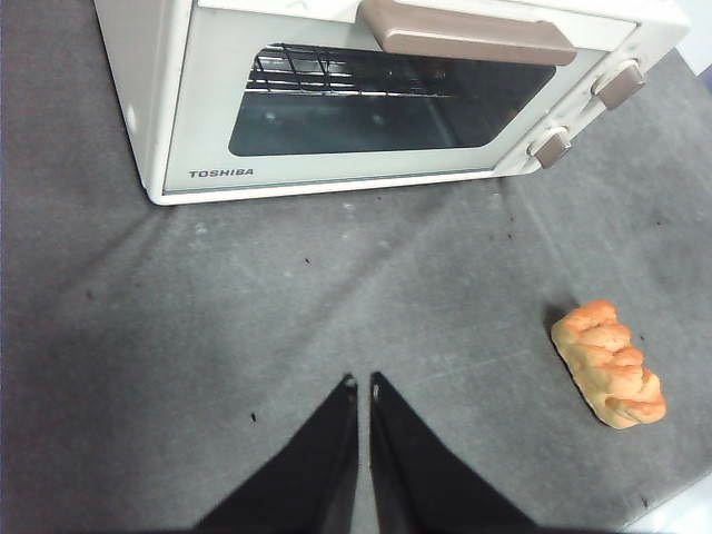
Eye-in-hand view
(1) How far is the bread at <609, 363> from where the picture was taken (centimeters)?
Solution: 40.7
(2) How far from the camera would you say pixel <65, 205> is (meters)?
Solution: 0.323
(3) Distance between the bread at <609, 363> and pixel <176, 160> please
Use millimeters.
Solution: 355
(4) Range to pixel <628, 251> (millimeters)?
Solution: 563
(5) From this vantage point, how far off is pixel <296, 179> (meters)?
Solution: 0.370
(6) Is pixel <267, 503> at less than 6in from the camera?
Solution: Yes
